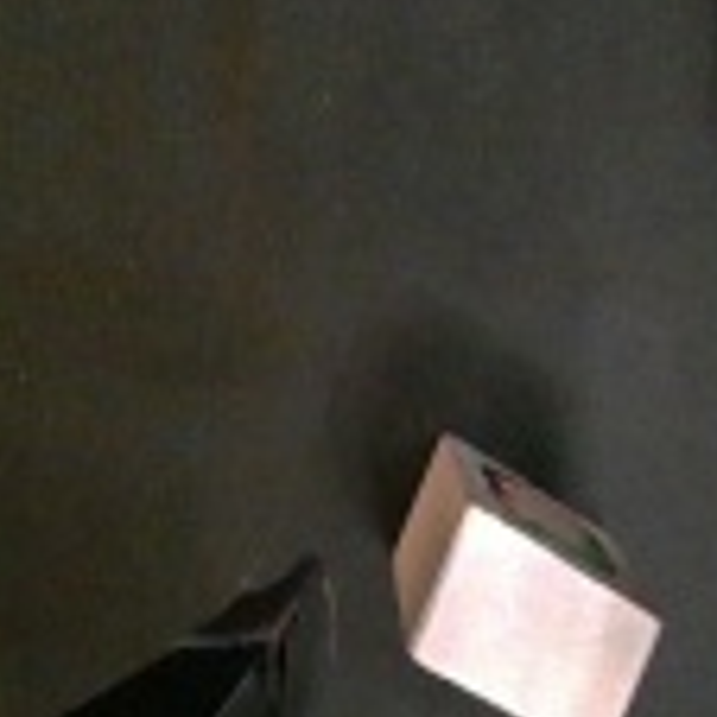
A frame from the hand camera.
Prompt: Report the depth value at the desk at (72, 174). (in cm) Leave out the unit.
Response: 18.0

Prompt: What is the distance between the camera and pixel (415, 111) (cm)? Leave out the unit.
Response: 18.2

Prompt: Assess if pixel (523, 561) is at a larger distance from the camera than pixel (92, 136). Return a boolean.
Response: false

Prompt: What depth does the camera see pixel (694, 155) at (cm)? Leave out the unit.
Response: 18.6

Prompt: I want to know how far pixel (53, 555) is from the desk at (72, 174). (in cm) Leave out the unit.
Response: 5.0

